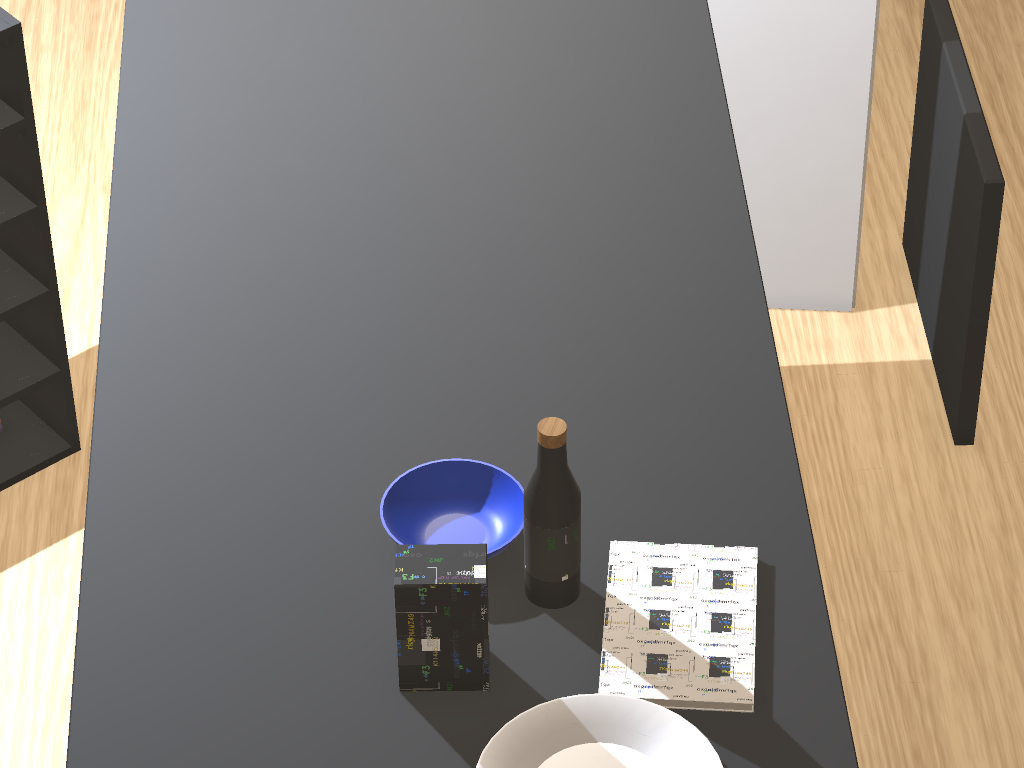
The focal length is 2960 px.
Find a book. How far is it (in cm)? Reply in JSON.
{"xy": [681, 625], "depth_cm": 310.1}
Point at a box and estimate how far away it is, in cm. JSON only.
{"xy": [442, 617], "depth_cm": 298.1}
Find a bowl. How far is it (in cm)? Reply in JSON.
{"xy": [454, 505], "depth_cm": 325.8}
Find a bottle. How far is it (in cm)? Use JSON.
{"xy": [552, 523], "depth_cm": 306.0}
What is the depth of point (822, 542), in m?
4.518
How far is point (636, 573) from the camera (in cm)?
316.1
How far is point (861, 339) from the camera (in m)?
4.889
